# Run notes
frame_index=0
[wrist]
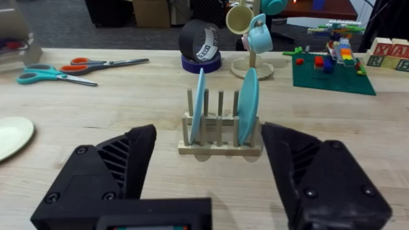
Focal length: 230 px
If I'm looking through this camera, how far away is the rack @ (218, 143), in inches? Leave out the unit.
14.0
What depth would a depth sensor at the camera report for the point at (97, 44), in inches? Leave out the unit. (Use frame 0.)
109.8
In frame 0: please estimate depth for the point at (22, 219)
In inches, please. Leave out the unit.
11.4
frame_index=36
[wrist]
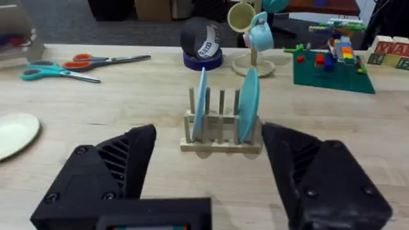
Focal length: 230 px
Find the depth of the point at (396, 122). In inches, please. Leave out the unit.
16.4
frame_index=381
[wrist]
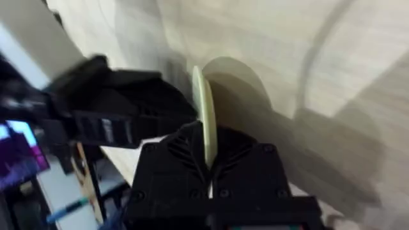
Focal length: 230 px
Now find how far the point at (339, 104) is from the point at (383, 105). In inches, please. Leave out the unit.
0.9
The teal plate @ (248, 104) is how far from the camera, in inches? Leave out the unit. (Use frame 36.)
13.2
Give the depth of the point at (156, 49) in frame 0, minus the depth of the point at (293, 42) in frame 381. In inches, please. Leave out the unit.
97.9
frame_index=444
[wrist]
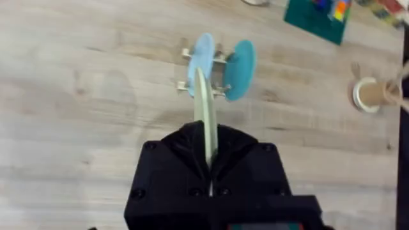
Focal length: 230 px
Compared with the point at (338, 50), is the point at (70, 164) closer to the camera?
Yes.
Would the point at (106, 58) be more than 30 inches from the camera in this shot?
No.
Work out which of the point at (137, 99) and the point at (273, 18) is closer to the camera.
point at (137, 99)
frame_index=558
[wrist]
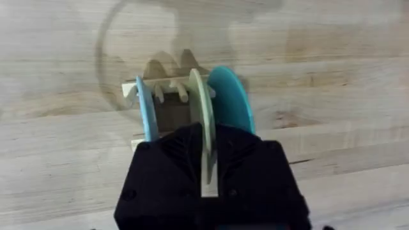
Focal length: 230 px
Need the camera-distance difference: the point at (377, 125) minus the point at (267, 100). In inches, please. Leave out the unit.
1.9
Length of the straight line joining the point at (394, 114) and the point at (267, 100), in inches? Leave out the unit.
8.5
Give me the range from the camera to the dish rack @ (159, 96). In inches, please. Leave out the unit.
10.3
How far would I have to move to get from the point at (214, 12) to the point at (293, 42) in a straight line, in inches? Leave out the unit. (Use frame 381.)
3.0
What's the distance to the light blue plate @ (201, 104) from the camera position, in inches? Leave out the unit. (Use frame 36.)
12.3
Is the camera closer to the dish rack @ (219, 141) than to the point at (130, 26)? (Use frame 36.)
Yes.
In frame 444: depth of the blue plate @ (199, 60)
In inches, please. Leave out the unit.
16.6
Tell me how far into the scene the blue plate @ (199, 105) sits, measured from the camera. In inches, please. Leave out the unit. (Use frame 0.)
11.9
